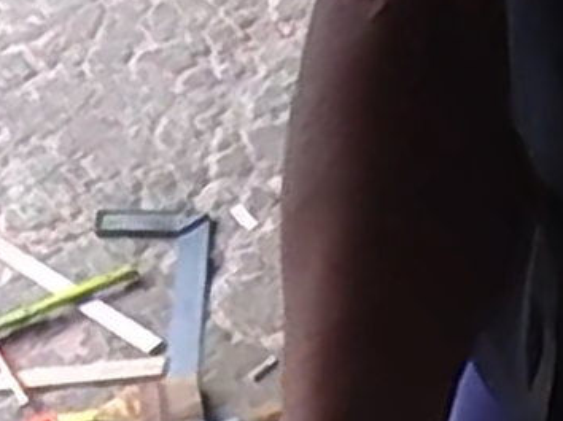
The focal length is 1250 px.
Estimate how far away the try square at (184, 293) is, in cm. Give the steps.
Edge pixels: (167, 210), (167, 376)
True size: about 22.2 cm
Size in pixels = 376 - 210 = 166 px
Depth = focal length * true size / size in pixels = 1250 * 22.2 / 166 = 167.2 cm
